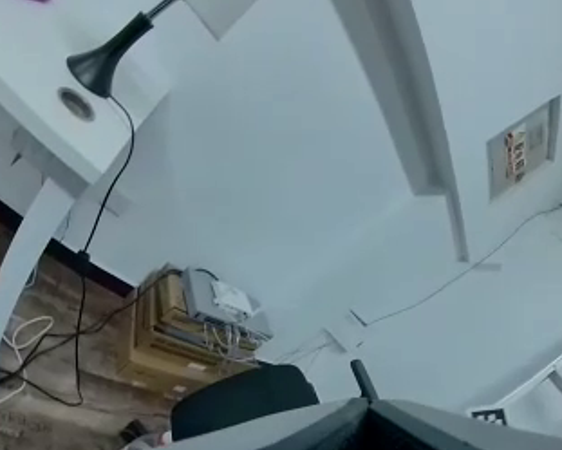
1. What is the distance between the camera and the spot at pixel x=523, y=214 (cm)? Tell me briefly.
The spot at pixel x=523, y=214 is at a depth of 130.5 cm.
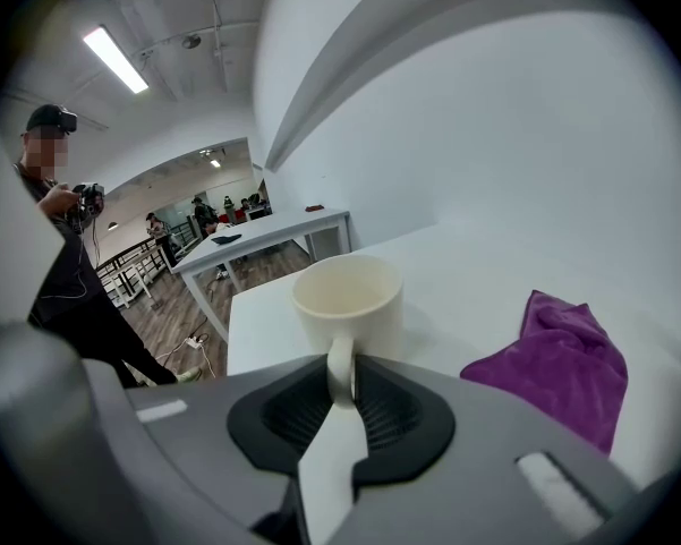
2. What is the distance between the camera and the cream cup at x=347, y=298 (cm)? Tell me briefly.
The cream cup at x=347, y=298 is at a depth of 15.0 cm.
